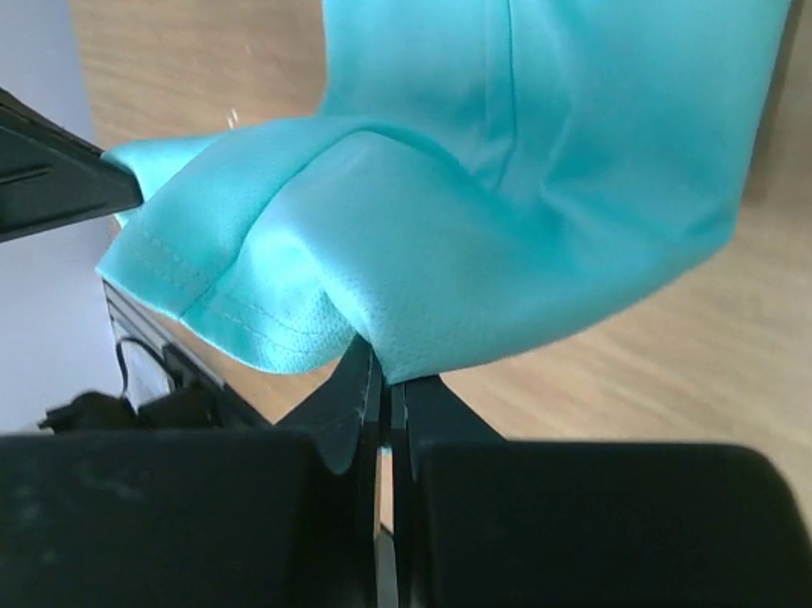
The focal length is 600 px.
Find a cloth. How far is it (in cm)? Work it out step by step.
Position in the image: (525, 148)
Opposite edges: (128, 145), (751, 145)
Span in pixels = 751 − 128 = 623 px
Physical span ≈ 23.4 cm
Distance from the camera = focal length × physical span ÷ span in pixels = 600 × 23.4 ÷ 623 = 22.5 cm
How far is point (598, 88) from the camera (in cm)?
20.5
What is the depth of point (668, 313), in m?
0.22
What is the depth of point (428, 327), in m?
0.12
